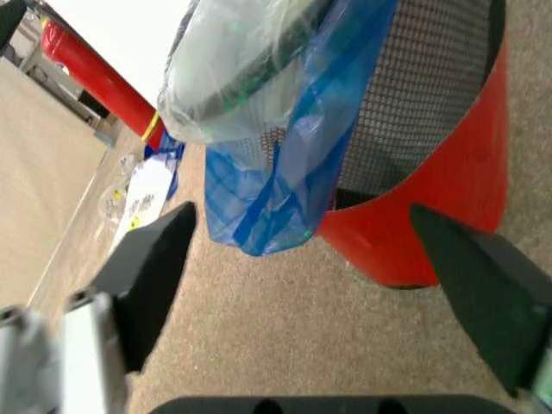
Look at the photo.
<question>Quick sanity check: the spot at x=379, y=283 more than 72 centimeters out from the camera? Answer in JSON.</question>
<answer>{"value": false}</answer>
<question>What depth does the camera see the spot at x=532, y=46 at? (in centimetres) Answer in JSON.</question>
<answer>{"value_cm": 31.1}</answer>
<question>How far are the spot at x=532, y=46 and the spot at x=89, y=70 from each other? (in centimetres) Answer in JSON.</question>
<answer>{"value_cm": 103.1}</answer>
